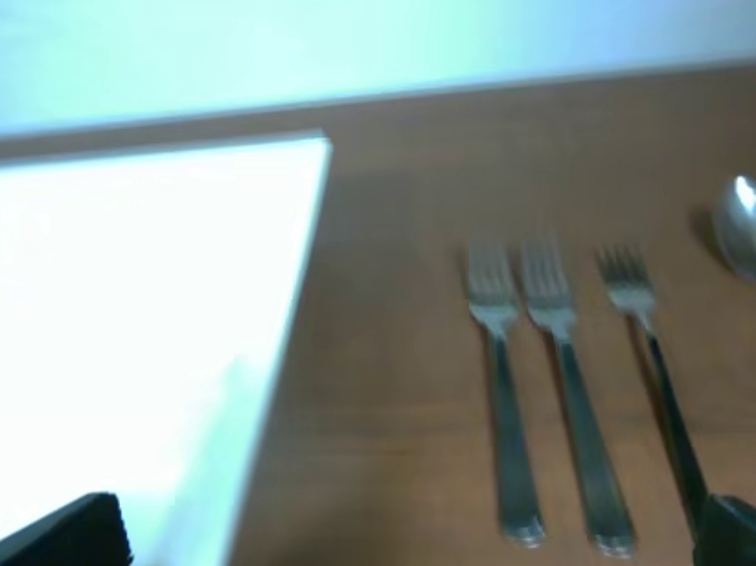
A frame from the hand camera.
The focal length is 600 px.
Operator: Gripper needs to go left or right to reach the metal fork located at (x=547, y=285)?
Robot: right
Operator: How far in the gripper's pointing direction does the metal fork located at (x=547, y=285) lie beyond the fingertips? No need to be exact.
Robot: approx. 0.26 meters
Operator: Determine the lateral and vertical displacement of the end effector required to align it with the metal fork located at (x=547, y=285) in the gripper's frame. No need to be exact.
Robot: right by 0.08 meters; down by 0.07 meters
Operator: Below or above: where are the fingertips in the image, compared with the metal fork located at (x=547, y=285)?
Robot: below
